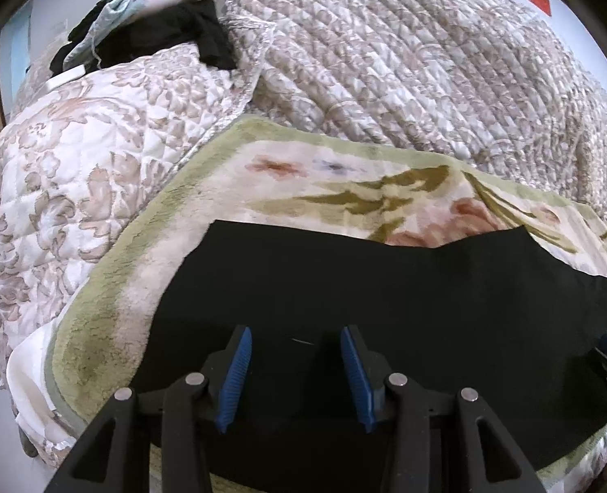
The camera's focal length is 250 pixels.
Give me the range from the camera to the point at (261, 263).
A) 6.2 in
B) 3.0 in
C) 1.5 in
A
Give me the range from the camera to the point at (295, 301).
A) 5.5 in
B) 2.6 in
C) 1.2 in
D) 0.6 in
A
Give me the range from the camera to the point at (439, 346).
A) 4.9 in
B) 3.1 in
A
Give me the range from the camera to the point at (255, 332).
A) 4.8 in
B) 9.4 in
C) 35.4 in
D) 18.2 in
A
Give me the range from the camera to the point at (421, 370).
A) 2.9 in
B) 1.8 in
C) 4.5 in
C
Give me the range from the camera to the point at (263, 80).
A) 25.3 in
B) 14.7 in
B
In this picture, how far from the camera is the point at (215, 451)?
A) 3.1 in
B) 7.6 in
C) 4.9 in
A
